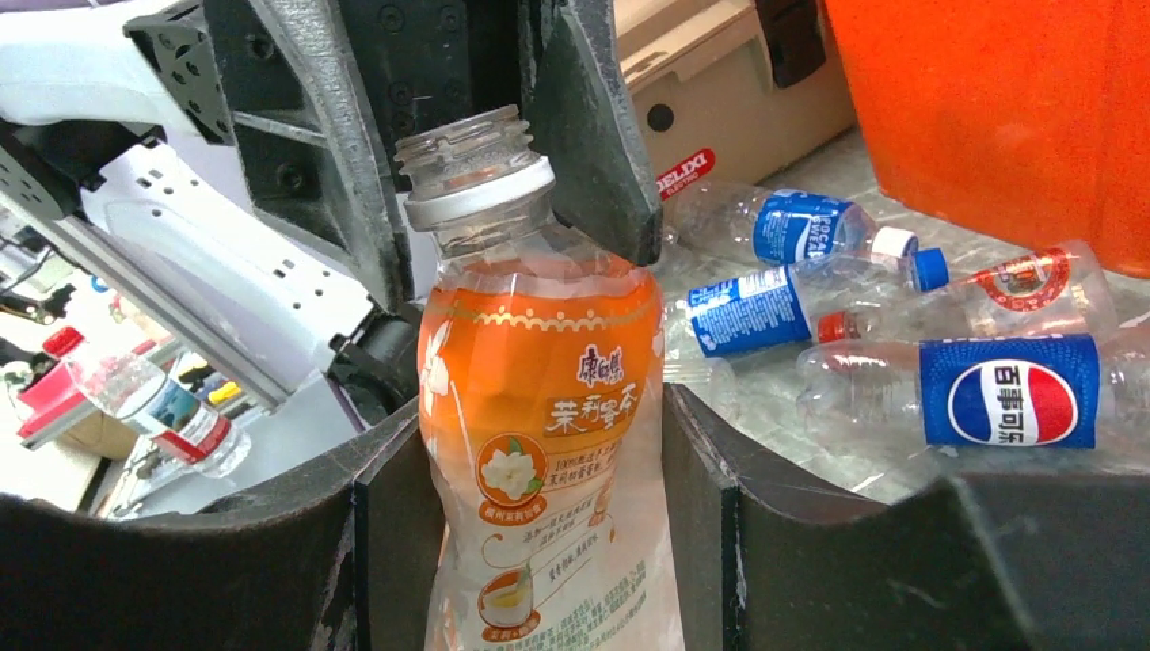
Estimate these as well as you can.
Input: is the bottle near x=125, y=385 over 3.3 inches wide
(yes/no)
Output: No
